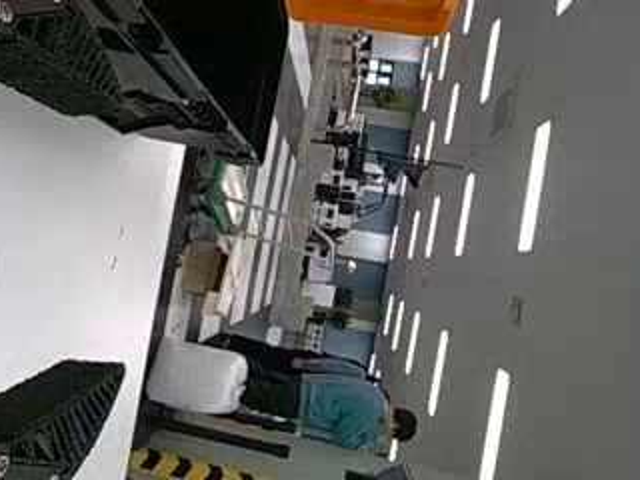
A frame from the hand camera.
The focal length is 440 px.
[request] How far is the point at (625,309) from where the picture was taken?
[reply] Roughly 2.79 m.
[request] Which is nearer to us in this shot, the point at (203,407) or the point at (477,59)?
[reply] Going with the point at (203,407).
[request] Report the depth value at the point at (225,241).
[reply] 3.05 m, roughly.
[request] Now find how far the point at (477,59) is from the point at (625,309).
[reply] Approximately 6.58 m.
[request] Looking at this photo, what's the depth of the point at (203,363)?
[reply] 2.47 m.
